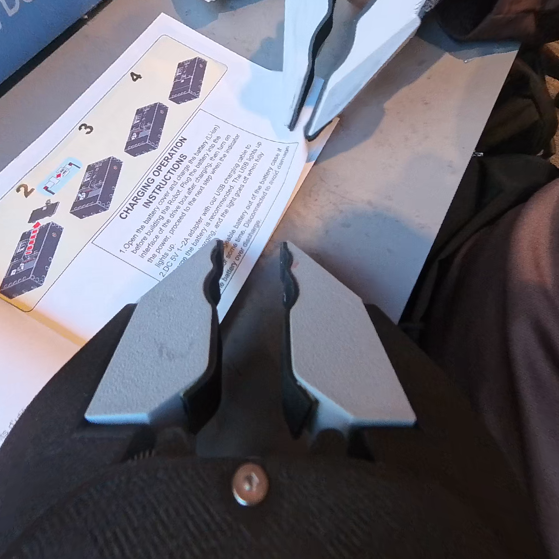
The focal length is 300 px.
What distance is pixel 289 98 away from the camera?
155 mm

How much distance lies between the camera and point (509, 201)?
11.41 inches

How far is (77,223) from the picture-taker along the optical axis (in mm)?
140

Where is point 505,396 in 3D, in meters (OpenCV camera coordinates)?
(0.126, 0.066, 0.187)

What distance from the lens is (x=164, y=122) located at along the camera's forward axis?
0.545ft

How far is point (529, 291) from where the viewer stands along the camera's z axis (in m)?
0.196

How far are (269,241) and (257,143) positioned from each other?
0.060 metres

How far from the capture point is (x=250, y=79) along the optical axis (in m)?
0.186

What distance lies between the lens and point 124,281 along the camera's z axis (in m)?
0.138

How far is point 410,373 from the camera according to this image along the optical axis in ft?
0.251

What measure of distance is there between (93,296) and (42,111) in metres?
0.113

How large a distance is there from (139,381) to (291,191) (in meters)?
0.133

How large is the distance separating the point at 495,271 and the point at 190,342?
0.729 ft

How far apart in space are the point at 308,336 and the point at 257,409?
7.4 cm

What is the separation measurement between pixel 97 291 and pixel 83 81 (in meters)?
0.129

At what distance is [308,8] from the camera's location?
0.454ft

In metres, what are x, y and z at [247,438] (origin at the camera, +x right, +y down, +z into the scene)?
(-0.016, 0.070, 0.137)

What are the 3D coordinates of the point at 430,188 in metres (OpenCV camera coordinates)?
(0.092, -0.057, 0.197)
